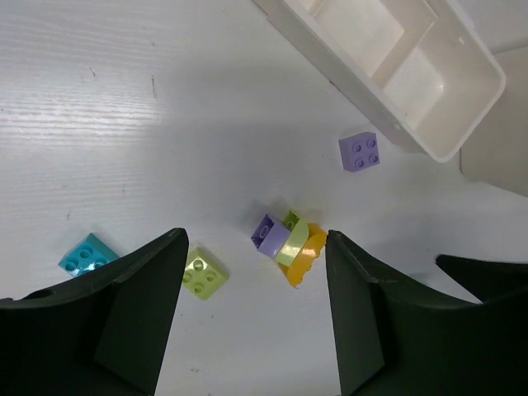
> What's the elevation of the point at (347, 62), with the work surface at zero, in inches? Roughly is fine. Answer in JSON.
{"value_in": 2}
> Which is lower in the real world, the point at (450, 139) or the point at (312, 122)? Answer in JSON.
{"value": "point at (312, 122)"}
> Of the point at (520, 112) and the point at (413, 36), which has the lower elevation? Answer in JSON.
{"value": "point at (413, 36)"}
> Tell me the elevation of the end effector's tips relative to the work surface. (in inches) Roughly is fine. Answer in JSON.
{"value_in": 6}
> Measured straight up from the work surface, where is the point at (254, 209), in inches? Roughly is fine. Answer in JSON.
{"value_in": 0}
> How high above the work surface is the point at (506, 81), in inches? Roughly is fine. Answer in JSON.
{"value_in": 2}
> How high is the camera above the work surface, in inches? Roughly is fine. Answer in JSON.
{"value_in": 12}
